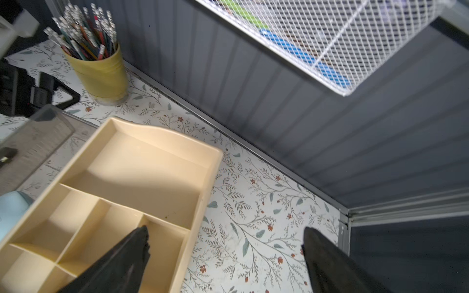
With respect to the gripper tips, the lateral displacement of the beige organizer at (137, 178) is 11.9 cm left.
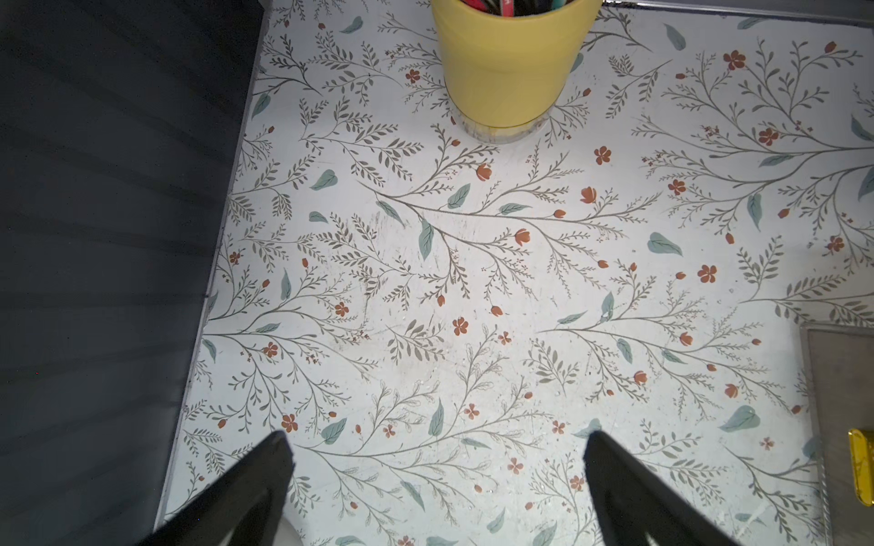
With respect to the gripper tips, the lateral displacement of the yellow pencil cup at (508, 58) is 4.3 cm right.
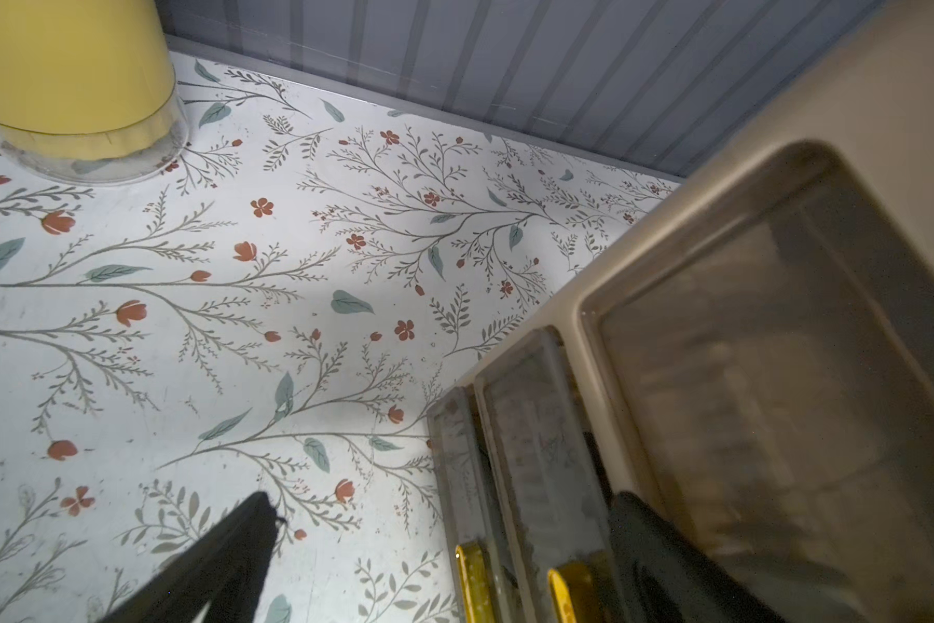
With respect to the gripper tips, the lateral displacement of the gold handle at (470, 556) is 1.4 cm right.
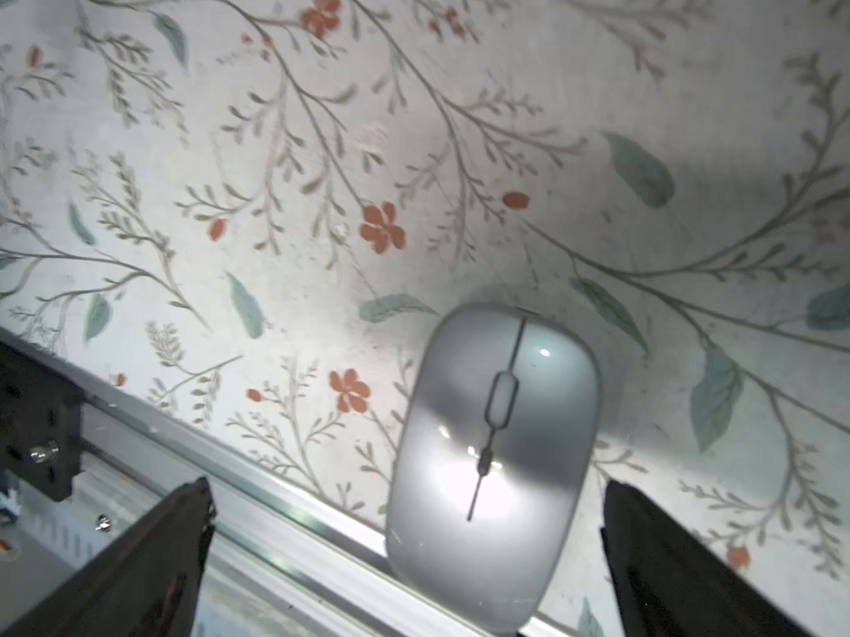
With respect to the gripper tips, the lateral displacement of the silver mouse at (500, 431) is 2.6 cm right.
